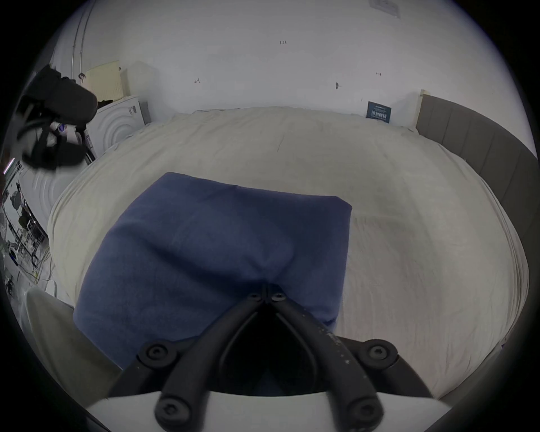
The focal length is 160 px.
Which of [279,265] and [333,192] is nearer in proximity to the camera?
[279,265]

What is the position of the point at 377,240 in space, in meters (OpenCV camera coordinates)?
(0.113, 0.025, 0.143)

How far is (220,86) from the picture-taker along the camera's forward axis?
0.84 meters

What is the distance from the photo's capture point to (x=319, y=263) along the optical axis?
11.7 centimetres

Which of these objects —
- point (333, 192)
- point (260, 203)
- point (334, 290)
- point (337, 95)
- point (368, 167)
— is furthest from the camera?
point (337, 95)

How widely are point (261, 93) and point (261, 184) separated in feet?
3.27

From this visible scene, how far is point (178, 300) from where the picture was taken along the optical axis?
9.8cm

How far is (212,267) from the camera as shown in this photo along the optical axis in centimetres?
11.5

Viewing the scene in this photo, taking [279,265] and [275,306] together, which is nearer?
[275,306]

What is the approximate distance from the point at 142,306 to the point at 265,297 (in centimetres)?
10.3

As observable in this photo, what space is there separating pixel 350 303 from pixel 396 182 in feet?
0.74

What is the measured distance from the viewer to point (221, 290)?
0.358 ft

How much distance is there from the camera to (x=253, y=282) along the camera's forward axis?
0.364ft

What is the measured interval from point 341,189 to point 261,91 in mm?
1019

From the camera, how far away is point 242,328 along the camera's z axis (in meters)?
0.06

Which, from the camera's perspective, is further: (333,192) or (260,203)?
(333,192)

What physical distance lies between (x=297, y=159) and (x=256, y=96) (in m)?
0.94

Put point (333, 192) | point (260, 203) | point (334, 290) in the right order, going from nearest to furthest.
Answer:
1. point (334, 290)
2. point (260, 203)
3. point (333, 192)

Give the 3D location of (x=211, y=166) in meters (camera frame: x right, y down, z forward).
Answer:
(-0.100, -0.085, 0.250)

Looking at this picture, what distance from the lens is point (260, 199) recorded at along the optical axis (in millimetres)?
149

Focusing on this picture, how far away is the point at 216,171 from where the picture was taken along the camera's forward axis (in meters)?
0.24

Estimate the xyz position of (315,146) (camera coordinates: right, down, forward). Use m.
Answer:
(0.093, -0.142, 0.296)

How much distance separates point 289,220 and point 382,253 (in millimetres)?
102
